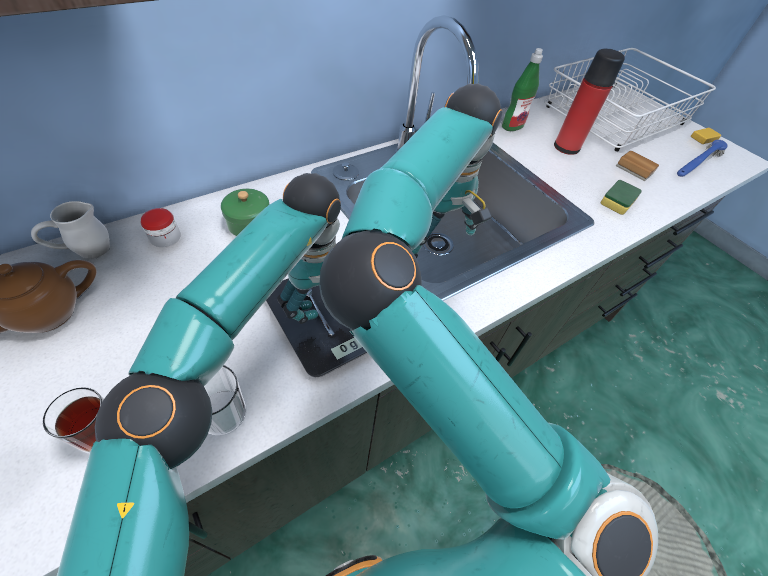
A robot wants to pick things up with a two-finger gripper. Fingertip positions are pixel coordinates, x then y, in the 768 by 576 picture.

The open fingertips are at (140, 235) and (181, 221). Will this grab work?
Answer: Yes

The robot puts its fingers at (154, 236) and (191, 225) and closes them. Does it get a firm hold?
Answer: No

